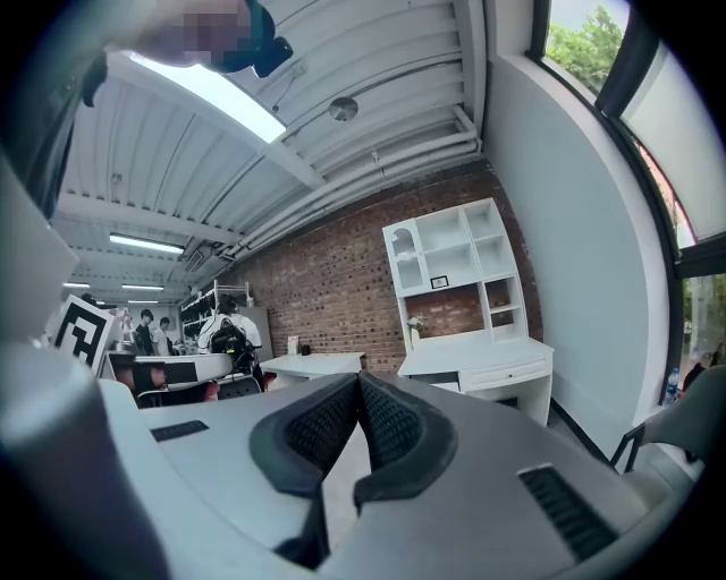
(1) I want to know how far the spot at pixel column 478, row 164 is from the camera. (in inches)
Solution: 55.5 inches
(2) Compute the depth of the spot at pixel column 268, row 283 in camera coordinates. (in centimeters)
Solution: 258.1 centimeters
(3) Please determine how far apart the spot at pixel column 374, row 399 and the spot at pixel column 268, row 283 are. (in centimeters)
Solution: 292.2 centimeters
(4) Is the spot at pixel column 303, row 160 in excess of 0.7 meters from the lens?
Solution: yes
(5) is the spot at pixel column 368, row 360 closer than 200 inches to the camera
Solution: yes
